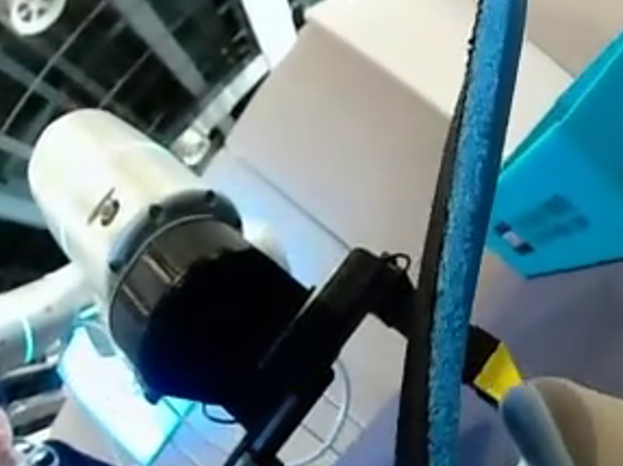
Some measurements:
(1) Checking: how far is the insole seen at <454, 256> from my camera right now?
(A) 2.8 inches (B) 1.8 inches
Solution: (A) 2.8 inches
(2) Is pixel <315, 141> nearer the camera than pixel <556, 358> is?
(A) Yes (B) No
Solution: (B) No
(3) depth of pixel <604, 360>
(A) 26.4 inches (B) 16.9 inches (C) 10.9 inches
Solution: (C) 10.9 inches
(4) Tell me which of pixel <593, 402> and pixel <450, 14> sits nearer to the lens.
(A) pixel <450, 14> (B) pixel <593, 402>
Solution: (B) pixel <593, 402>
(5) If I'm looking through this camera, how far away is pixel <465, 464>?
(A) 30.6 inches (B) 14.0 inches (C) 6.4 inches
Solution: (B) 14.0 inches
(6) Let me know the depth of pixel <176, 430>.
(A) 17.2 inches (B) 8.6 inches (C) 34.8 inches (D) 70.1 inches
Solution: (D) 70.1 inches
